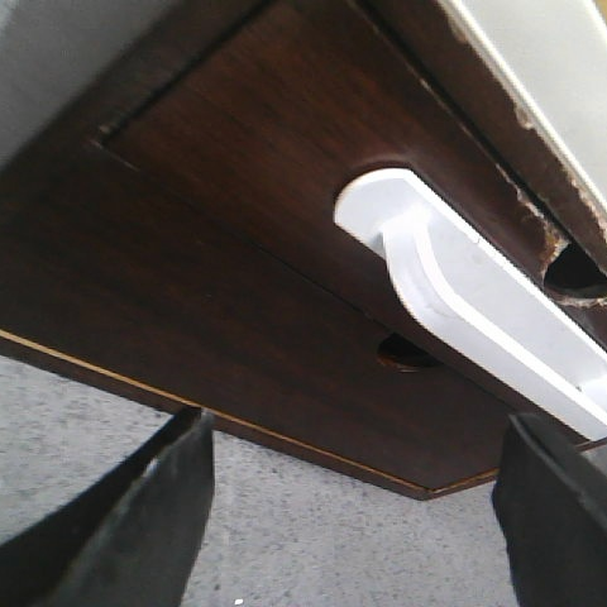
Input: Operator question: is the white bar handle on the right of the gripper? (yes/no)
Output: yes
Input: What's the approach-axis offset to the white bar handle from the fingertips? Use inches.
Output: 3.5
